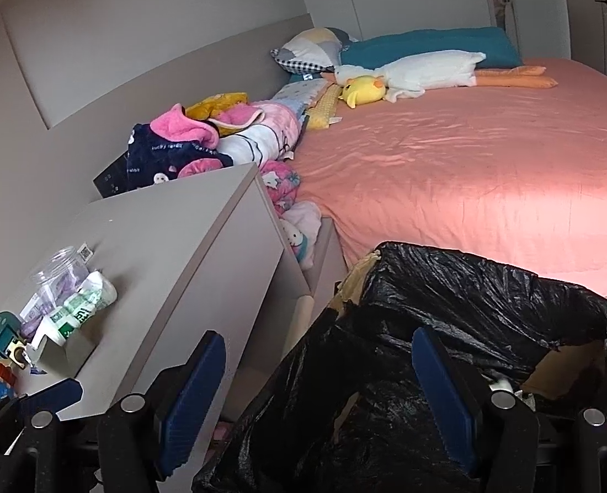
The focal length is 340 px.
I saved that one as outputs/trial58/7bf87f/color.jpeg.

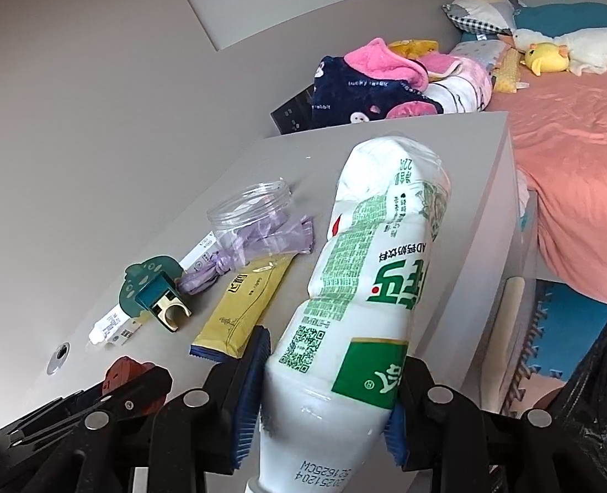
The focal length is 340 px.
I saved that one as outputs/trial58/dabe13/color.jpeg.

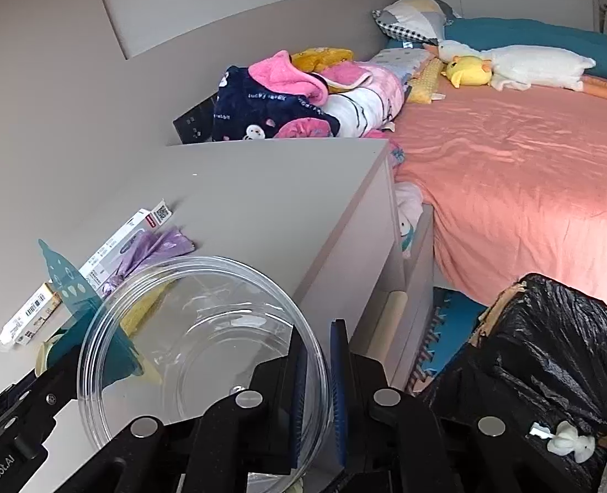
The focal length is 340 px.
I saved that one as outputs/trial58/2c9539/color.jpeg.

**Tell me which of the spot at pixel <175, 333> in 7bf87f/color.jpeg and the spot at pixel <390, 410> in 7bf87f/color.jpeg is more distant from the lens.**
the spot at pixel <390, 410> in 7bf87f/color.jpeg

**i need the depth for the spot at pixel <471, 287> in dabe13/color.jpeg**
27.7 centimetres

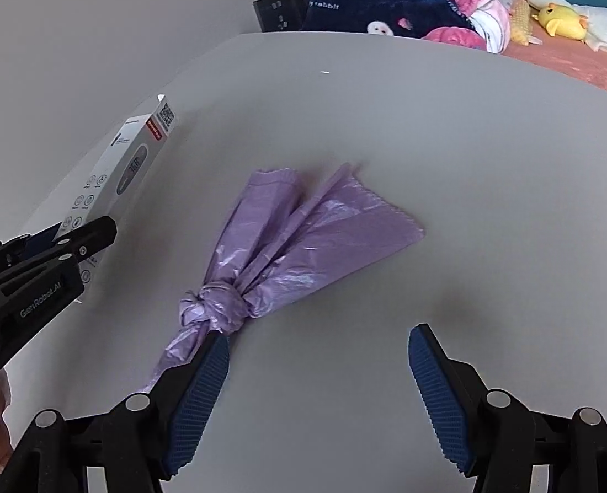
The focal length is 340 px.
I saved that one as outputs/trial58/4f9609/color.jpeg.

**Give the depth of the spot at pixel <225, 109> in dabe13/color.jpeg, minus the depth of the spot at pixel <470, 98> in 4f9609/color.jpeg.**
40.6 centimetres

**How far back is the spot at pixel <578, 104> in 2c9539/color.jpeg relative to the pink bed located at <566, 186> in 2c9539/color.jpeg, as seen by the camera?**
25.4 centimetres

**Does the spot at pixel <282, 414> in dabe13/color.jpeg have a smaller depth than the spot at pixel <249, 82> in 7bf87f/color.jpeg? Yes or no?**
yes

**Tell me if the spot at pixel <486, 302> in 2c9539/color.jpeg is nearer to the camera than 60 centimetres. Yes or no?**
no

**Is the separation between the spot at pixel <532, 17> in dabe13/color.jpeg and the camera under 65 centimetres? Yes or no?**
no

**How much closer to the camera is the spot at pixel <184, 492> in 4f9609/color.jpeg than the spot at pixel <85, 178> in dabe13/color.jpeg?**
34.3 centimetres

